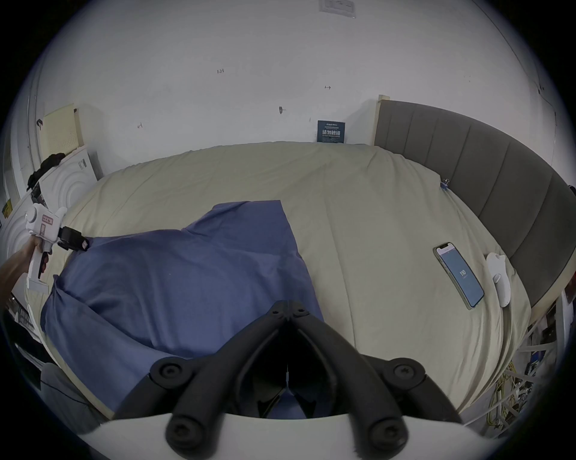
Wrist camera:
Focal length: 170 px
1. Say which is nearer to the lens: the spot at pixel [404, 257] or the spot at pixel [230, 156].
I'd say the spot at pixel [404, 257].
2. Please tell me the depth of the spot at pixel [203, 168] as seen from the camera.
About 0.541 metres.
3. Distance, the spot at pixel [252, 290] to the spot at pixel [395, 287]?
Roughly 0.198 metres.
4. How much is the distance from the spot at pixel [404, 257] to the spot at pixel [341, 305]?
Approximately 0.148 metres.
5. What's the range from the camera to the spot at pixel [395, 287]?
The camera is 0.205 metres from the spot at pixel [395, 287].
6. What's the depth to the spot at pixel [252, 290]?
0.195 metres or so.
